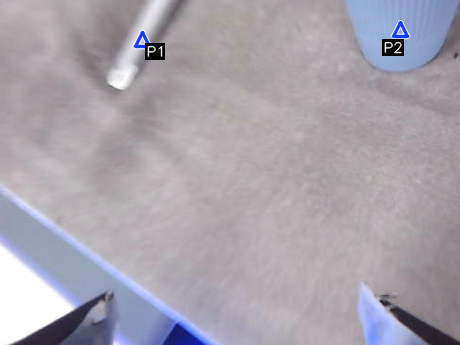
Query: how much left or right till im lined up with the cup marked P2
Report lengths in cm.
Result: right 9.2cm
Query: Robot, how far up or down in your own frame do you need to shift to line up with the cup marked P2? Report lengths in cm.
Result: up 8.7cm
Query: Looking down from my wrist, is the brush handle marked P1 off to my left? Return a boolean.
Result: true
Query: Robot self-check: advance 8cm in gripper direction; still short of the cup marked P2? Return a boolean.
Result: true
